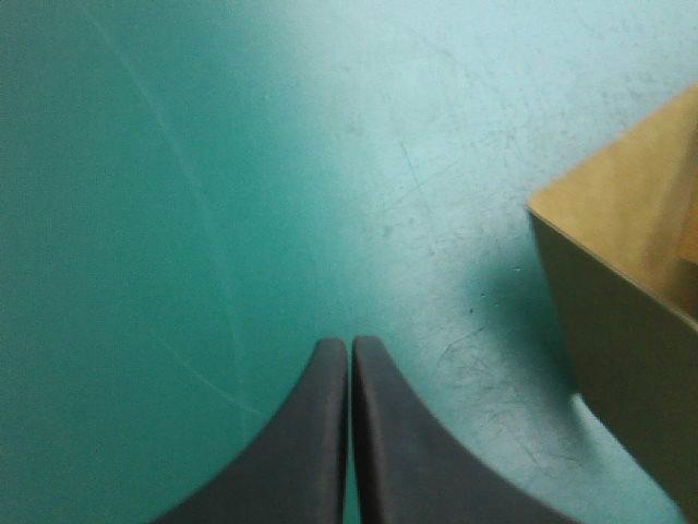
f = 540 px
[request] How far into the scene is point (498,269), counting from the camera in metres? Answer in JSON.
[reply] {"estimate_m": 0.27}
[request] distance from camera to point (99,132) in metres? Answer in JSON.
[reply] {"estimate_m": 0.30}
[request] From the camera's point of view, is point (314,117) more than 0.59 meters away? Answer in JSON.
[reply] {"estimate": false}
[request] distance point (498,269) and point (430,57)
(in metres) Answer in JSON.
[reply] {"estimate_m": 0.12}
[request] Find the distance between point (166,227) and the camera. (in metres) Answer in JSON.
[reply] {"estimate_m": 0.28}
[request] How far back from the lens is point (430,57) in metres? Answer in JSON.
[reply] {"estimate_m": 0.29}
